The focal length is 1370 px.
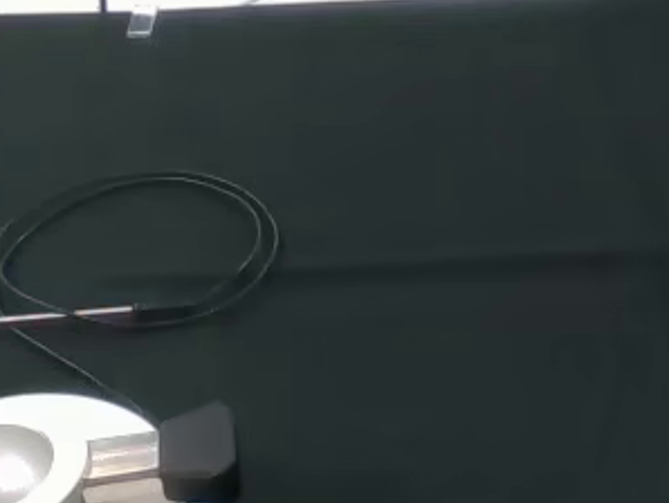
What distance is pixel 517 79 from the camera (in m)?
0.96

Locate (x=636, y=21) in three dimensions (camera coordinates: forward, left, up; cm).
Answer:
(101.6, -22.4, 17.1)

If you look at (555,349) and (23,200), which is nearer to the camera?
(555,349)

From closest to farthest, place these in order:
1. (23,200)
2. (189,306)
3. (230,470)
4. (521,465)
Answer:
(230,470), (521,465), (189,306), (23,200)

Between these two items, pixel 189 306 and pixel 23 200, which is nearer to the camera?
pixel 189 306

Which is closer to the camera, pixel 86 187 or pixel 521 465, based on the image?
pixel 521 465

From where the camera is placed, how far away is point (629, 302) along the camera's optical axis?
2.500 feet

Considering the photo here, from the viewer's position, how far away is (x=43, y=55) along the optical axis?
40.26 inches

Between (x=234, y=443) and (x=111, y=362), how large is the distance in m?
0.23

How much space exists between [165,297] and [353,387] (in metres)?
0.14

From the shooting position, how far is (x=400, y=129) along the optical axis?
3.015 ft

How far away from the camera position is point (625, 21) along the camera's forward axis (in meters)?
1.02

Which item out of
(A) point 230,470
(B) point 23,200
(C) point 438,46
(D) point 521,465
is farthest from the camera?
(C) point 438,46

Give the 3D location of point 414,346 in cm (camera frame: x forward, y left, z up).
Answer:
(74.4, -4.3, -5.2)

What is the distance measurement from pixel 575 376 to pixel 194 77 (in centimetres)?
39.9

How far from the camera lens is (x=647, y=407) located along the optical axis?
69.5 cm

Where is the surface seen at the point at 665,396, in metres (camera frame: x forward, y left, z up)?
(0.700, -0.172, -0.075)

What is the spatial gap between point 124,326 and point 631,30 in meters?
0.46

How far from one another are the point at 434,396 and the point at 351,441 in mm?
53

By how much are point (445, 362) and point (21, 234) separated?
0.28 metres

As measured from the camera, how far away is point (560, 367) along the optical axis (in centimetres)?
72.3

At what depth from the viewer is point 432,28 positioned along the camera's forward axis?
1.02 meters

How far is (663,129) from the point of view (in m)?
0.90
